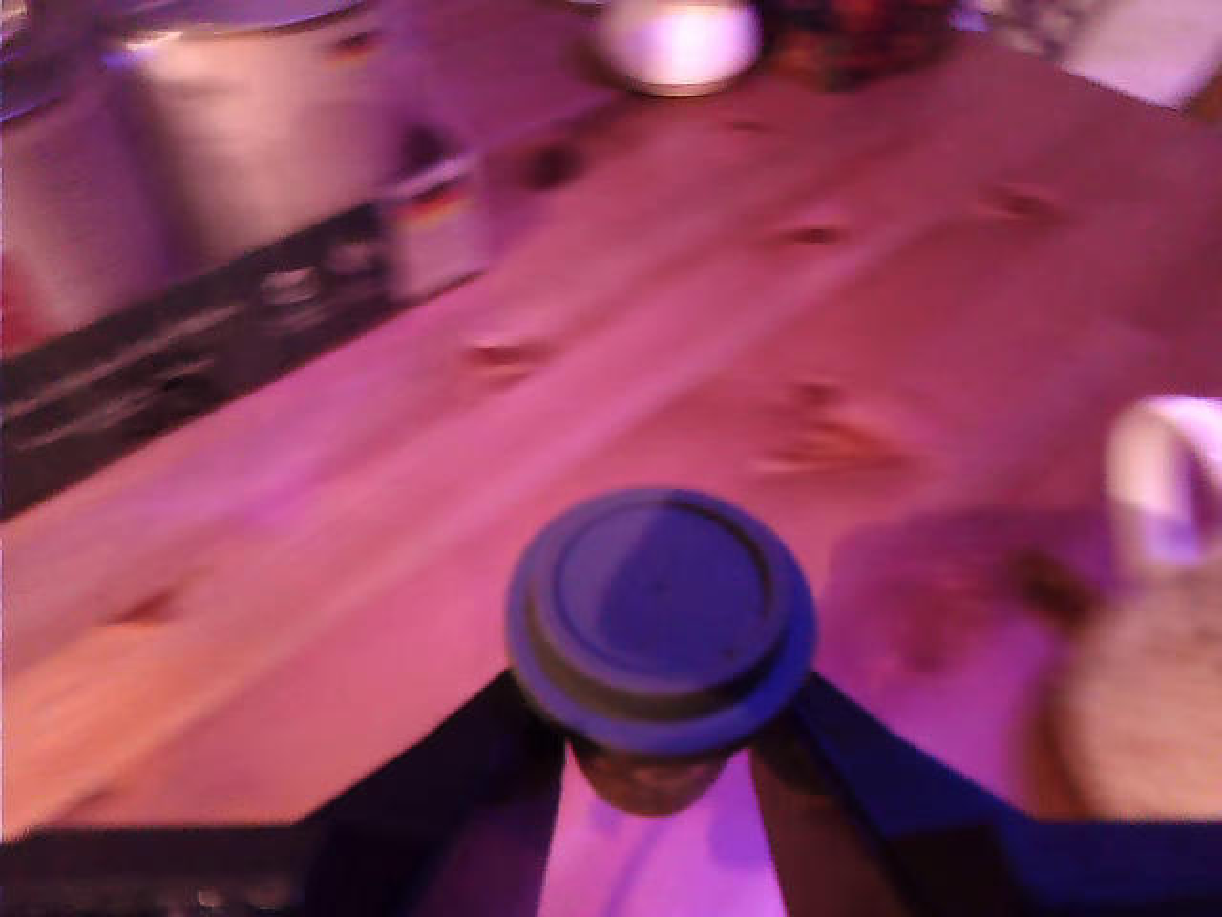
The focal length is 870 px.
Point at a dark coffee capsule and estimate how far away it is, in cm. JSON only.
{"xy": [661, 610], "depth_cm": 9.2}
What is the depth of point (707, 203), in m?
0.415
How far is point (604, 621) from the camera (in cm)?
9.0
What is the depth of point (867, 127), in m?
0.465
